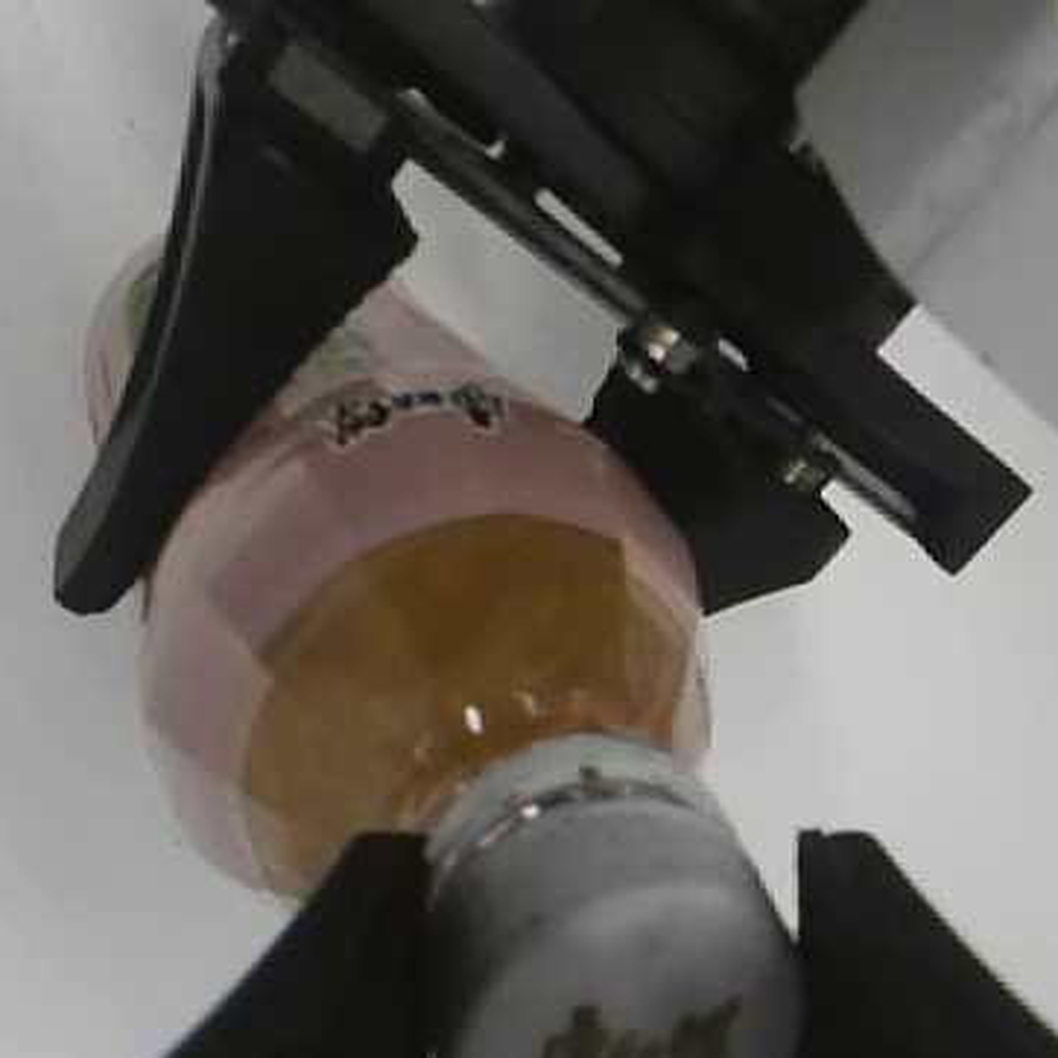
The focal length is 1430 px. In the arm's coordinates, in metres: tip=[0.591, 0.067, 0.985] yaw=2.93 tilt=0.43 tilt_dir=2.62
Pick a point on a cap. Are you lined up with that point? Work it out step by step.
Cap: at (615, 986)
Going straight down, the gripper lands at: (618, 948)
Error right in the image ≈ -0.005 m
Error up in the image ≈ 0.007 m (measured in the arm's xy plane; from this camera angle, the point appears below the landing spot)
Image right, in the arm's axes = (cos(yaw), sin(yaw)) = (cos(2.93), sin(2.93)) = (-0.978, 0.210)
Image up, in the arm's axes = (-sin(yaw), cos(yaw)) = (-0.210, -0.978)
Move = error right · image right + error up · image up = -0.005 · (-0.978, 0.210) + 0.007 · (-0.210, -0.978) = (0.003, -0.008) m
Target = tip + move = (0.591, 0.067) + (0.003, -0.008) = (0.594, 0.059) m
Length of the move = √(0.003² + (-0.008)²) = 0.009 m
Lined up (within 0.02 m)? 0.009 < 0.02, so yes
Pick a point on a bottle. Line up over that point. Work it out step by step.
Bottle: at (422, 600)
Going straight down, the gripper lands at: (618, 948)
Error right in the image ≈ -0.005 m
Error up in the image ≈ 0.017 m
Image right, in the arm's axes = (cos(yaw), sin(yaw)) = (cos(2.93), sin(2.93)) = (-0.978, 0.210)
Image up, in the arm's axes = (-sin(yaw), cos(yaw)) = (-0.210, -0.978)
Move = error right · image right + error up · image up = -0.005 · (-0.978, 0.210) + 0.017 · (-0.210, -0.978) = (0.001, -0.018) m
Target = tip + move = (0.591, 0.067) + (0.001, -0.018) = (0.592, 0.049) m
Length of the move = √(0.001² + (-0.018)²) = 0.018 m
Already lined up (within 0.02 m)? 0.018 < 0.02, so yes
